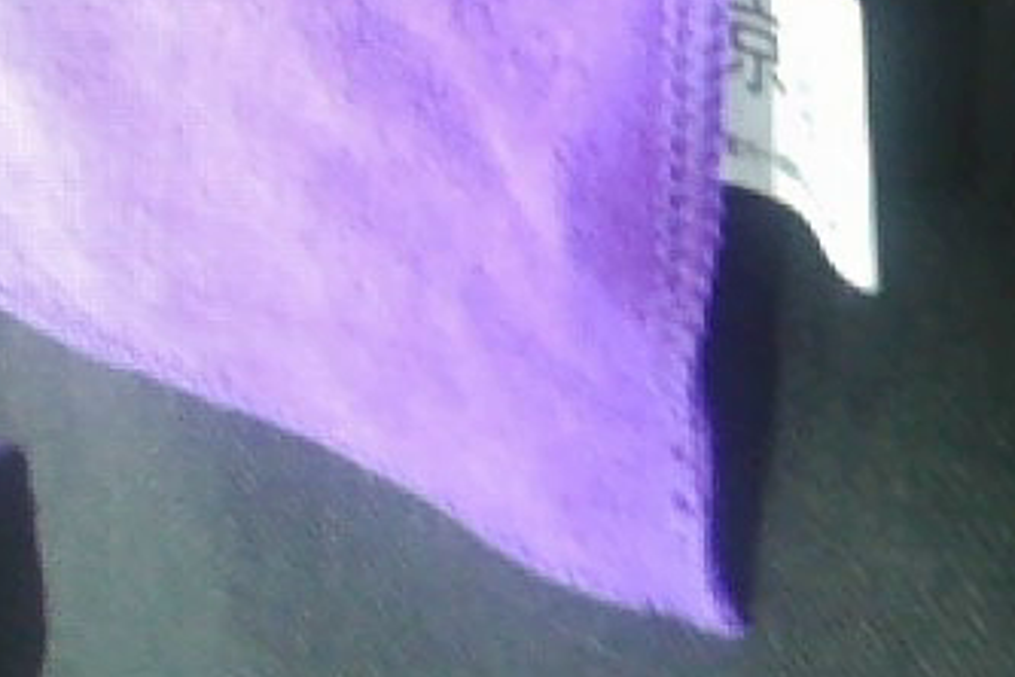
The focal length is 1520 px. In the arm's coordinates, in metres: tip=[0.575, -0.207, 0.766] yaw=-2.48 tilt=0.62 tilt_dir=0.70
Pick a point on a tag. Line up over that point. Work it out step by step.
Tag: pixel (809, 111)
Going straight down, the gripper lands at: (790, 376)
Error right in the image ≈ 0.002 m
Error up in the image ≈ 0.028 m
Image right, in the arm's axes = (cos(yaw), sin(yaw)) = (cos(-2.48), sin(-2.48)) = (-0.789, -0.614)
Image up, in the arm's axes = (-sin(yaw), cos(yaw)) = (0.614, -0.789)
Move = error right × image right + error up × image up = 0.002 × (-0.789, -0.614) + 0.028 × (0.614, -0.789) = (0.016, -0.023) m
New position = tip + move = (0.575, -0.207) + (0.016, -0.023) = (0.591, -0.230) m
Length of the move = √(0.016² + (-0.023)²) = 0.028 m
Already lined up (within 0.02 m)? 0.028 ≥ 0.02, so no
